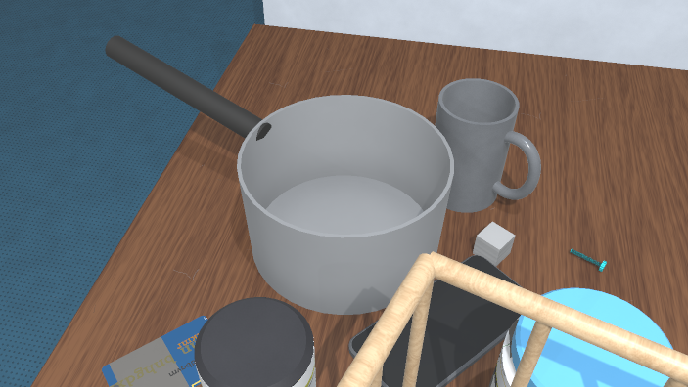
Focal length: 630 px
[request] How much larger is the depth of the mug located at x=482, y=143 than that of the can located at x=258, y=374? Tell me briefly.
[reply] About 7.9 in further away.
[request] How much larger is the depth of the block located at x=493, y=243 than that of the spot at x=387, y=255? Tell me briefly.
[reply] About 2.7 in further away.
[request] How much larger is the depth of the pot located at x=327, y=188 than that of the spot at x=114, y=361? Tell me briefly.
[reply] About 5.3 in further away.
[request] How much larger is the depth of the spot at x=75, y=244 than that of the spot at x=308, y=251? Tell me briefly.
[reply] About 36.0 in further away.
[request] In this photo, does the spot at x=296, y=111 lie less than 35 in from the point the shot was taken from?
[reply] Yes
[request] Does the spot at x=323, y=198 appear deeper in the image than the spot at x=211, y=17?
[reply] No
